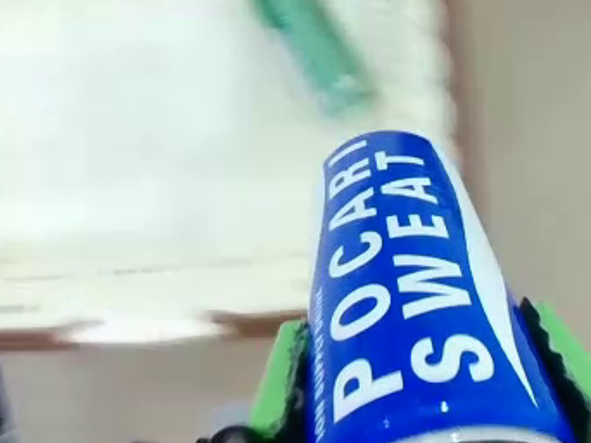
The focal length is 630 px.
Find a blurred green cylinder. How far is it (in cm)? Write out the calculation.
Position in the image: (306, 33)
Edge pixels: (290, 50), (336, 22)
Span in the image = sqrt((336 - 290)**2 + (50 - 22)**2) = 54 px
Physical span ~ 4.1 cm
Depth = focal length * physical span / span in the image = 630 * 4.1 / 54 = 47.8 cm
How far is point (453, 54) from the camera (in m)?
0.333
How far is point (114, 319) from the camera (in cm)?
32.8
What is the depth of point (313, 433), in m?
0.110
